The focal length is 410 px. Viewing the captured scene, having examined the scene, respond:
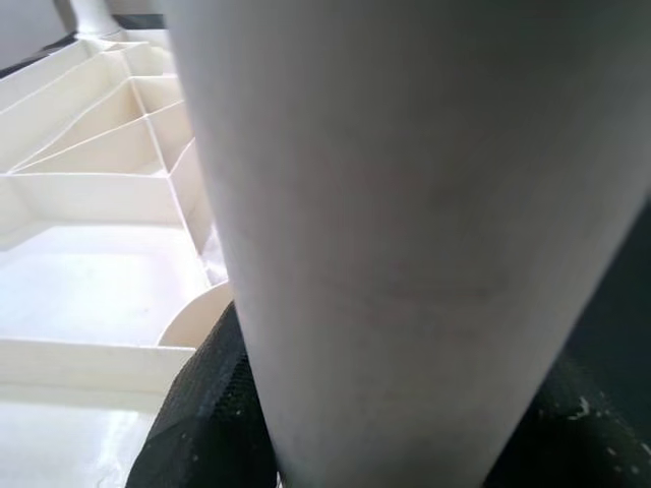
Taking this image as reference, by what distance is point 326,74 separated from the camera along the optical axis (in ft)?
0.128

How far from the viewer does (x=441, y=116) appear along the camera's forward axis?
0.041 meters

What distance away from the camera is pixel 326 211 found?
0.043 meters

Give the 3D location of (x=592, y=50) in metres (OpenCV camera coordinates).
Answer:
(0.022, -0.016, 0.035)

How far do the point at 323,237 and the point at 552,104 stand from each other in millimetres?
26

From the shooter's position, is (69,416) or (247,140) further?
(69,416)

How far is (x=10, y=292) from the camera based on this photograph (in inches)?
9.15

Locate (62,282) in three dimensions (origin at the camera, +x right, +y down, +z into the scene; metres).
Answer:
(-0.153, 0.023, 0.237)

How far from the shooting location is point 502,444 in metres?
0.056

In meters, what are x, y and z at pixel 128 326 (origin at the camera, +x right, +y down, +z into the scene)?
(-0.100, 0.043, 0.207)

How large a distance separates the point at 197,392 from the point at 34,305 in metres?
0.222

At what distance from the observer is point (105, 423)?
163 millimetres

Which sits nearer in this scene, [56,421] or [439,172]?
[439,172]

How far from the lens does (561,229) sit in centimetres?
4.5

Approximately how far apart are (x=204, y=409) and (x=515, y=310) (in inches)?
1.55

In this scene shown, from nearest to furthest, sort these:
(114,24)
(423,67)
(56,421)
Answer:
(423,67) < (56,421) < (114,24)

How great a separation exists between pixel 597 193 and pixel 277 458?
5.5cm

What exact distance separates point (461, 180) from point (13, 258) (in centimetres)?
29.7

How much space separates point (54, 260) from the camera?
0.251 metres

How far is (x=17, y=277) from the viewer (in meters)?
0.242

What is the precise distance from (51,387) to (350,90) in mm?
199

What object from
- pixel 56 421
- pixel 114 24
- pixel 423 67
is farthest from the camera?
pixel 114 24
